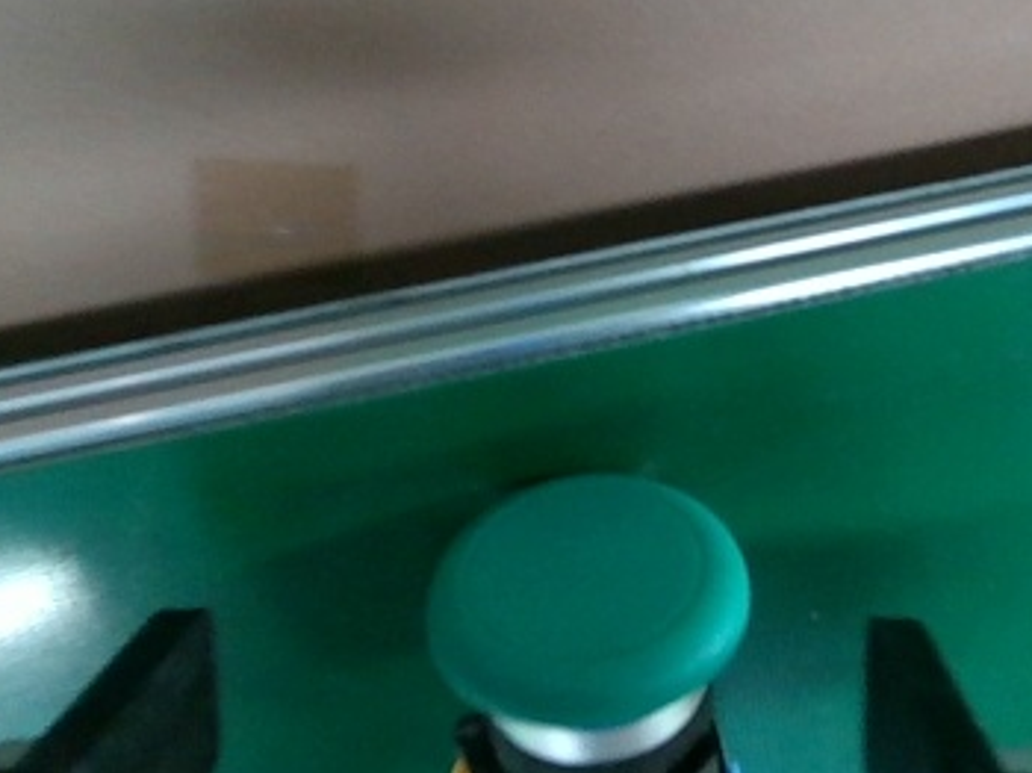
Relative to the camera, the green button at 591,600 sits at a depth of 14.9 cm.
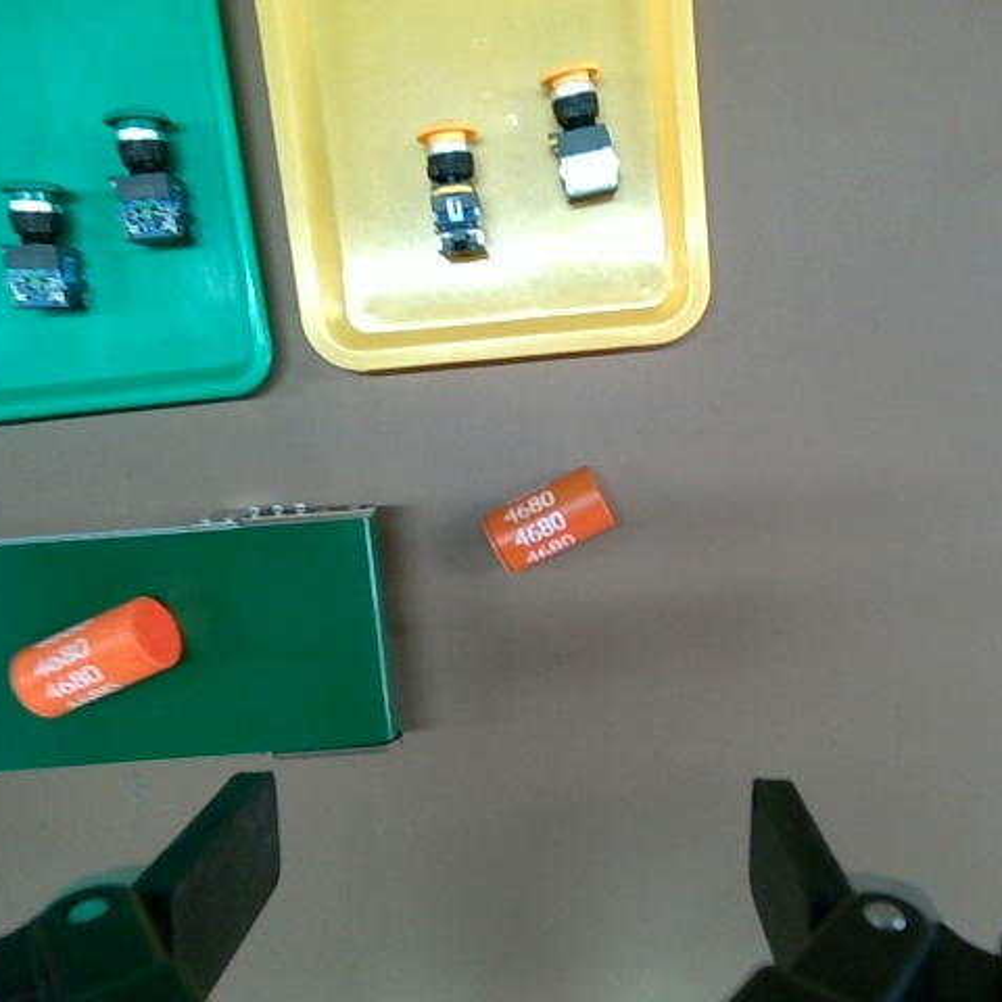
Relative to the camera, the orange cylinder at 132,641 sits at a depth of 48.3 cm.
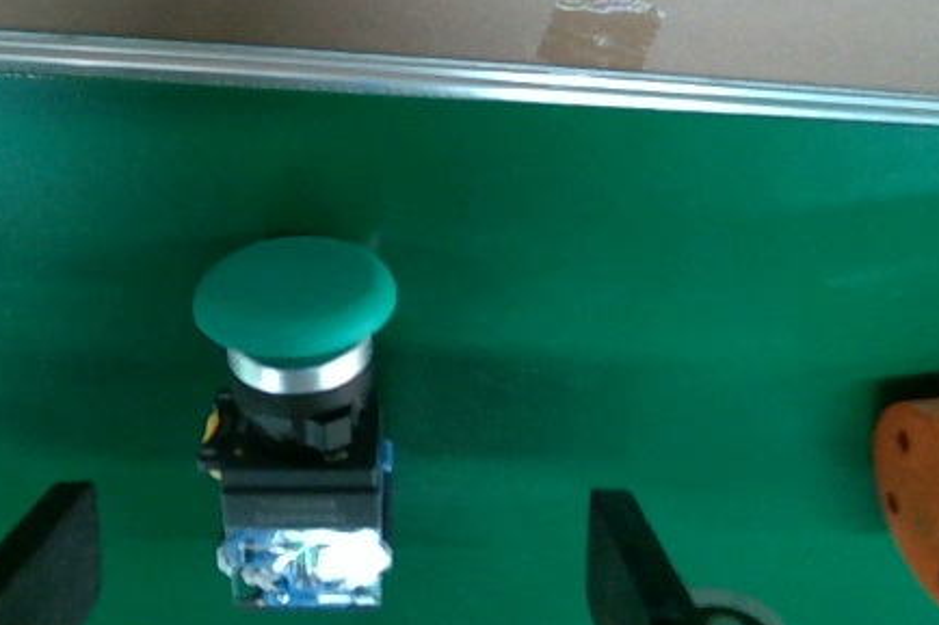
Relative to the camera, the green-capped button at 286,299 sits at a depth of 16.4 cm.
